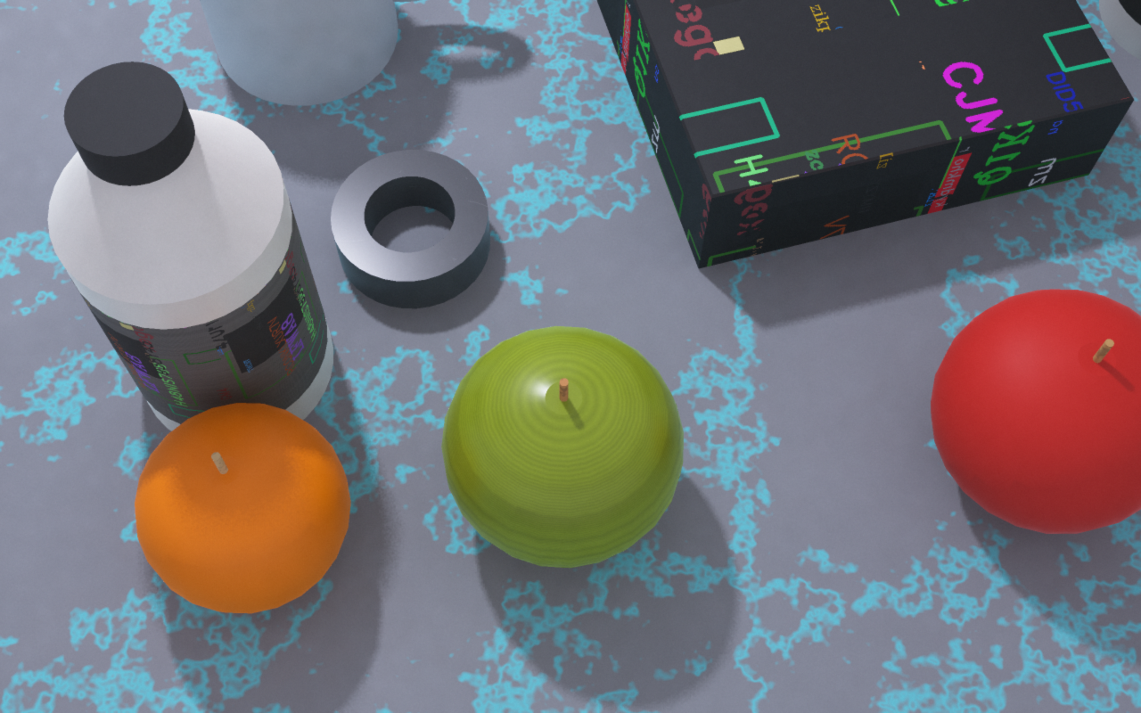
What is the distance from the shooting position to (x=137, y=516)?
0.401m

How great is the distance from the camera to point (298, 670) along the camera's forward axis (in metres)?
0.423

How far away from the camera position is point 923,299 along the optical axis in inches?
19.18

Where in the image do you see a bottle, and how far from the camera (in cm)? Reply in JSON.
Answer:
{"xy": [187, 249], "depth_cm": 36.5}

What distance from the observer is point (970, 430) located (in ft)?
1.341

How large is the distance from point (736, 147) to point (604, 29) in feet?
0.363

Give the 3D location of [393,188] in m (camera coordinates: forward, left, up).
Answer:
(0.490, 0.064, 0.060)

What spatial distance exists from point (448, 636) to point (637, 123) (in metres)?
0.210

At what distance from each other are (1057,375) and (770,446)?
101mm

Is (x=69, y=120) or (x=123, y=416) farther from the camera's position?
(x=123, y=416)

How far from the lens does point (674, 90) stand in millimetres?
470

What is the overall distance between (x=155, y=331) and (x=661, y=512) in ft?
0.515

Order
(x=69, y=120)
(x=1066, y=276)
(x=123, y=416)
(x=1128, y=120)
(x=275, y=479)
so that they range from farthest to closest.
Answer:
(x=1128, y=120) > (x=1066, y=276) > (x=123, y=416) > (x=275, y=479) > (x=69, y=120)

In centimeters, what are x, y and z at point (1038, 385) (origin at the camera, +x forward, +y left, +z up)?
(39.6, -13.6, -0.8)

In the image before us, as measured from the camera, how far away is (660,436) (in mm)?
399

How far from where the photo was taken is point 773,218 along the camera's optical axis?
0.474 meters

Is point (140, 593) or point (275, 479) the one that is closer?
point (275, 479)

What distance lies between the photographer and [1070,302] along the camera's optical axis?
16.20 inches
